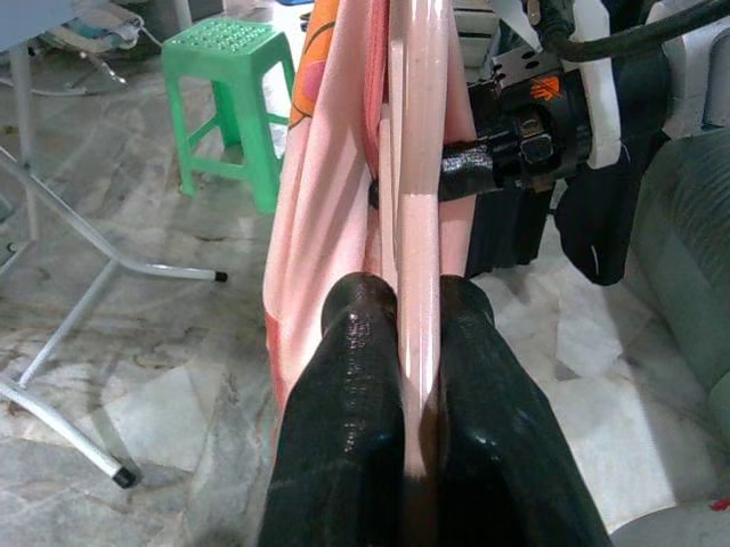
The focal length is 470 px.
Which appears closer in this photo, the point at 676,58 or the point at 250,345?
the point at 676,58

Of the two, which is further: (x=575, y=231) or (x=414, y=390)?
(x=575, y=231)

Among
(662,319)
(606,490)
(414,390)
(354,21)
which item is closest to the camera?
(414,390)

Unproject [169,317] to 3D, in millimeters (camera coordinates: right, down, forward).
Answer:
(-462, 103, 1061)

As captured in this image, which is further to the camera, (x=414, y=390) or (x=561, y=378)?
(x=561, y=378)

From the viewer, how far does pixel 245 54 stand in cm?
109.2

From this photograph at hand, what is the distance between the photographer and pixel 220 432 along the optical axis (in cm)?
88.3

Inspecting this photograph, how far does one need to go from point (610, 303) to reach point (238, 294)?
91.6 cm

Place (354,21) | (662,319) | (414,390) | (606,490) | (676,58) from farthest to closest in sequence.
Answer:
(662,319), (606,490), (676,58), (354,21), (414,390)

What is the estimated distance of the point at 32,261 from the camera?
1.17 meters

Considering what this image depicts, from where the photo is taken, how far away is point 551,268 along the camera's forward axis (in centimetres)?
123.5

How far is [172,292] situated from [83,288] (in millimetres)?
218

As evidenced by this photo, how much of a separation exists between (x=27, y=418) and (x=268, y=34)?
102.5 cm

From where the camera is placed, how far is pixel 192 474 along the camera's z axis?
0.83 m

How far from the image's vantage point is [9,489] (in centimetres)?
81.5

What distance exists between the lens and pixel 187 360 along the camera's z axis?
984 mm

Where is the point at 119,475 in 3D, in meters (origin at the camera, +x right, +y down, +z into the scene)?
(-0.438, 0.353, 0.801)

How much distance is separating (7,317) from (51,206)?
1.101ft

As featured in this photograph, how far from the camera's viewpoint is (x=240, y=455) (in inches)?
33.86

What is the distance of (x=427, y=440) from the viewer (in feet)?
0.22

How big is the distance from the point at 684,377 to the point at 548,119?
3.428ft

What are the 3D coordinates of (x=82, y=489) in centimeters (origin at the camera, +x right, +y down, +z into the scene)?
(-50.9, 38.3, 81.3)

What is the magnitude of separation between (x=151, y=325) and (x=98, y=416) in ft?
0.72
